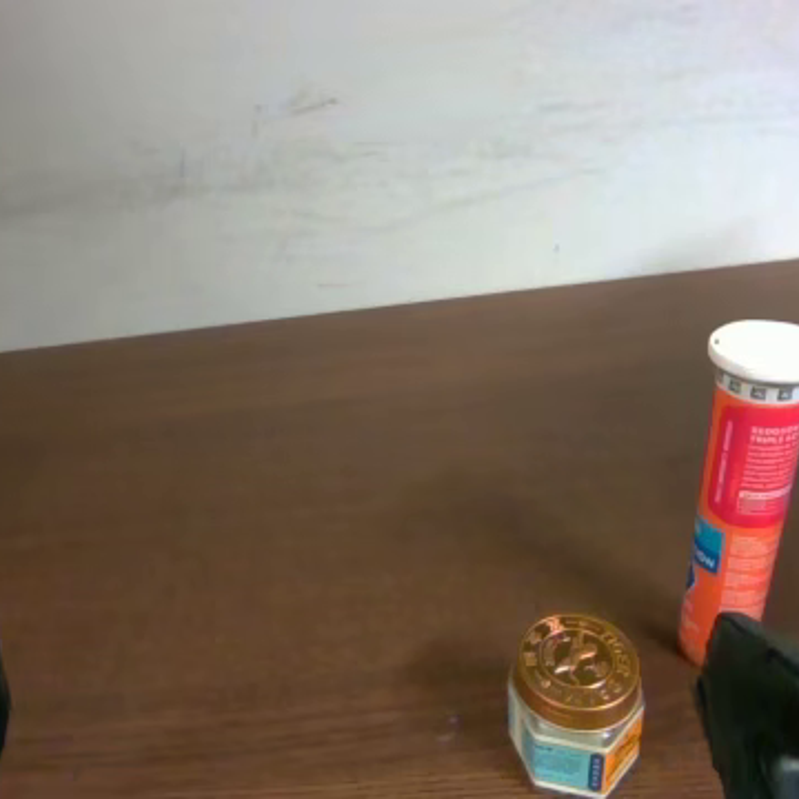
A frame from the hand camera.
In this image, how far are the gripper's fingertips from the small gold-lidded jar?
Approximately 15.1cm.
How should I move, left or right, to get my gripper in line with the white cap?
Right, that's it.
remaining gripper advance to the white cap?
About 13.2cm along the axis.
